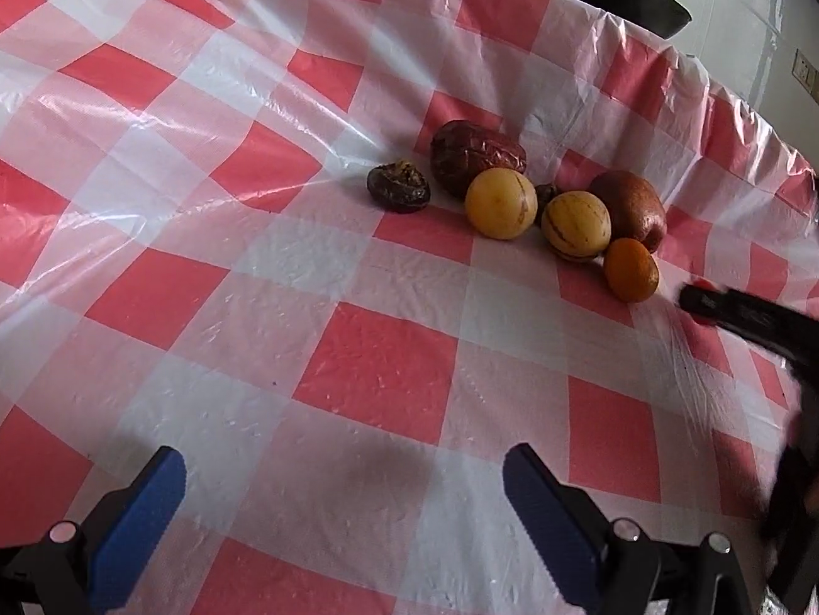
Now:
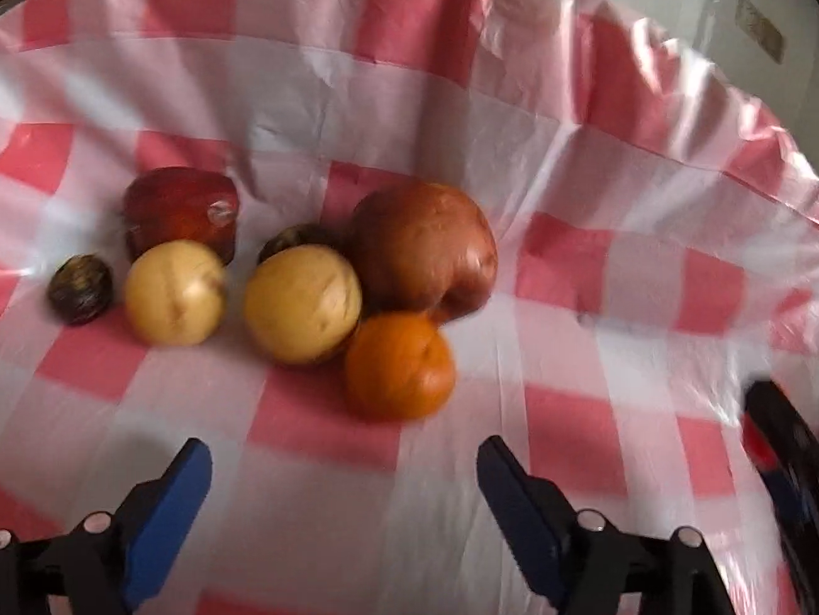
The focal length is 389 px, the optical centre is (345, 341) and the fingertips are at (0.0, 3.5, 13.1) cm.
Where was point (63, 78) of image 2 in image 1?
[367, 29]
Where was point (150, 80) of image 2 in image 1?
[457, 58]
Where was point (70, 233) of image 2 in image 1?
[364, 147]
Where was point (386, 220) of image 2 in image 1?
[621, 186]
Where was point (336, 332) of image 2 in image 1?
[605, 243]
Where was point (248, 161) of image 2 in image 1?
[518, 135]
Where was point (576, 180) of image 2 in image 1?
[695, 189]
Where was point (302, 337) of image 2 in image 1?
[591, 240]
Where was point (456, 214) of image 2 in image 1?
[651, 193]
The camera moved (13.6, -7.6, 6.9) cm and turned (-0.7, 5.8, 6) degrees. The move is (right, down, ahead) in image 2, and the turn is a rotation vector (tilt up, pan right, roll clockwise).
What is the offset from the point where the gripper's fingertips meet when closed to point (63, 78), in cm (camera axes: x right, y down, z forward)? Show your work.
Same point in image 1: (367, 29)
Lens distortion: too large to triangulate
Depth by eye ≈ 14.4 cm
Right of the camera ≈ -16.8 cm
Down from the camera ≈ -15.7 cm
From the fingertips = (right, down, depth) - fingertips = (-16.8, -15.7, 14.4) - (0.0, 3.5, 13.1) = (-16.8, -19.2, 1.3) cm
Between the fingers? no
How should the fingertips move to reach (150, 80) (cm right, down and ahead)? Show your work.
Same point in image 1: (457, 58)
Lens distortion: too large to triangulate
Depth by eye ≈ 14.8 cm
Right of the camera ≈ -10.1 cm
Down from the camera ≈ -13.5 cm
From the fingertips = (right, down, depth) - fingertips = (-10.1, -13.5, 14.8) - (0.0, 3.5, 13.1) = (-10.1, -17.0, 1.7) cm
Between the fingers? no
